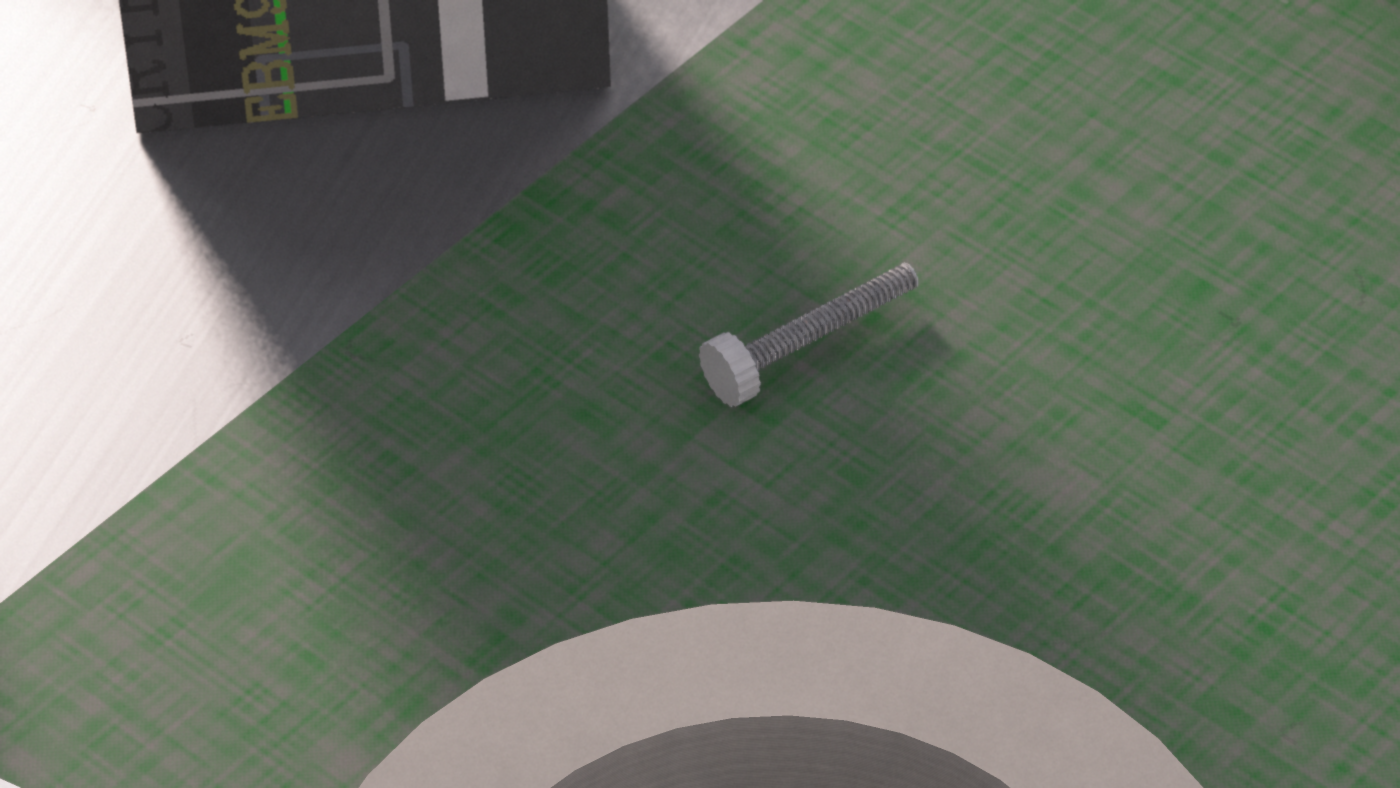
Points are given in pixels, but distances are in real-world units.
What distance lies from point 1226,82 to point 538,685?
0.18 m

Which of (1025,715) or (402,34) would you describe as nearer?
(1025,715)

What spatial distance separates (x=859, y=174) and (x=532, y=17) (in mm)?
51

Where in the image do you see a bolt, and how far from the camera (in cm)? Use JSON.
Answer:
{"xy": [744, 362], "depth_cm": 68.9}

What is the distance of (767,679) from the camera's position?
599mm

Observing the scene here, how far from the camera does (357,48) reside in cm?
72.7

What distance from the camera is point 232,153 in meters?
0.73

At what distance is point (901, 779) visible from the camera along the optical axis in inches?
23.60

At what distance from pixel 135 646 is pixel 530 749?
93 millimetres

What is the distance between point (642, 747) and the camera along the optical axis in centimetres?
59.4

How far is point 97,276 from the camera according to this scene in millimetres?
715

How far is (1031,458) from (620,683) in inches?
4.19

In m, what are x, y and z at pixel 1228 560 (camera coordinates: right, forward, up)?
(0.069, 0.675, -0.022)

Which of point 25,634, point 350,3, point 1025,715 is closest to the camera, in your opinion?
point 1025,715

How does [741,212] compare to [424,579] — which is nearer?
[424,579]

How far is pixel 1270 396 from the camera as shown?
2.280 feet

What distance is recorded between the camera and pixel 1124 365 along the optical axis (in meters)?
0.70

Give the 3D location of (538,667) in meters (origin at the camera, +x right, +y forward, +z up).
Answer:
(-0.019, 0.601, -0.032)
